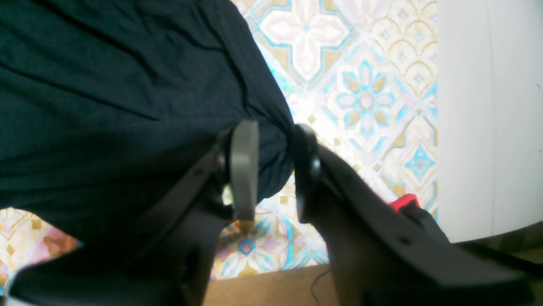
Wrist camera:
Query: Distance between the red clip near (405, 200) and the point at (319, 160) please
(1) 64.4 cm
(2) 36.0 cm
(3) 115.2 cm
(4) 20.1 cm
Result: 4
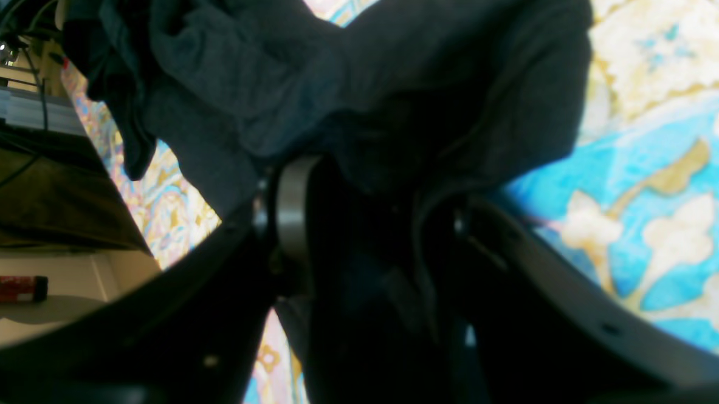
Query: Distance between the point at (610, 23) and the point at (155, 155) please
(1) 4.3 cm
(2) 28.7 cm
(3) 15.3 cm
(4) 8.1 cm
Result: 2
